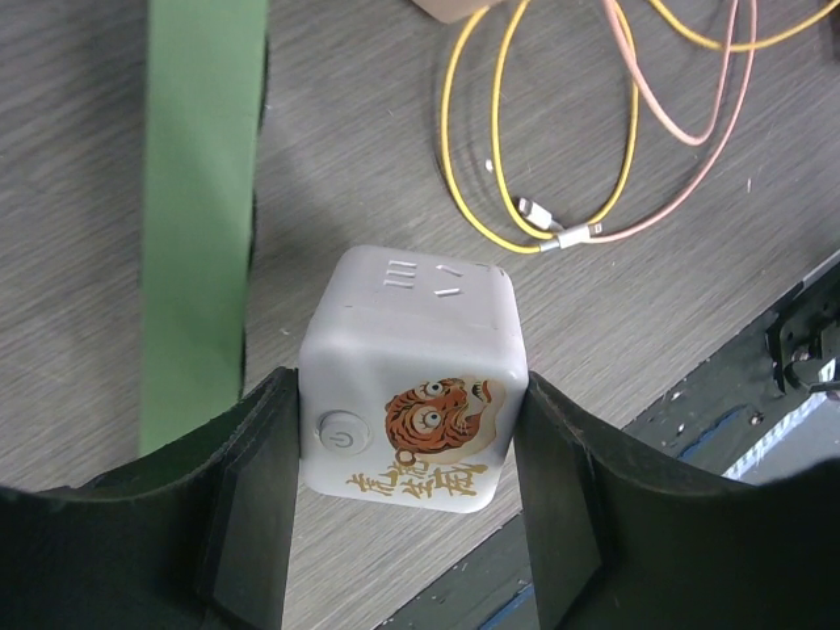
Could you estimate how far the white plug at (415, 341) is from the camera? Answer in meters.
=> 0.122
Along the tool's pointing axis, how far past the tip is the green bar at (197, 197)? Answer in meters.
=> 0.033
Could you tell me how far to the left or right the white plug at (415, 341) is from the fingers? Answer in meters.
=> 0.002 right
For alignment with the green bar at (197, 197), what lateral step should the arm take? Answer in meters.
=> 0.057 left
